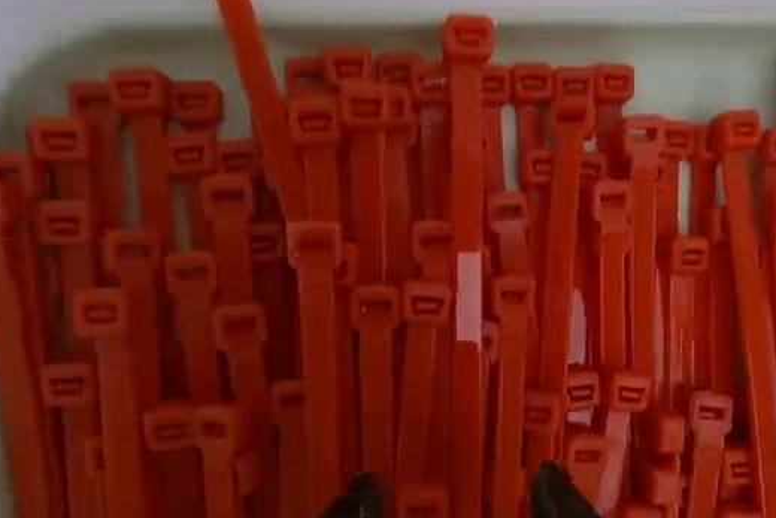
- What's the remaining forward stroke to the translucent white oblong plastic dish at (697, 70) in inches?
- 2.8 inches ahead.
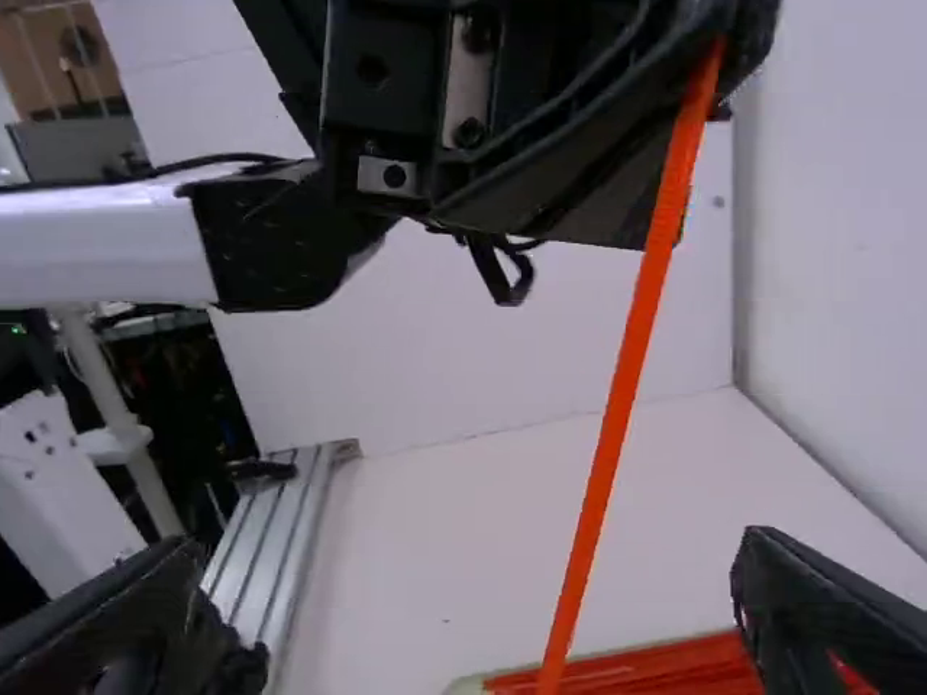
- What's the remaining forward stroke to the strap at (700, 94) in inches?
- 0.9 inches ahead.
